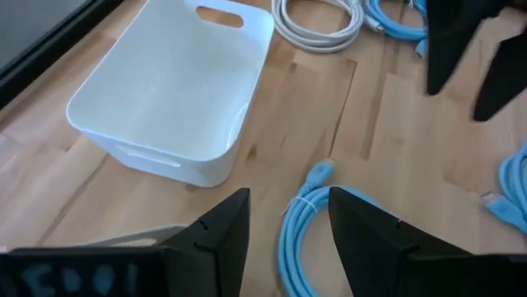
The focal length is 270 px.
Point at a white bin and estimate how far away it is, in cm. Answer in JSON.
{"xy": [158, 106], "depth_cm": 31.8}
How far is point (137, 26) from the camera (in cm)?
27.6
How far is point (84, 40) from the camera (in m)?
0.36
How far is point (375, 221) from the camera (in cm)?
7.3
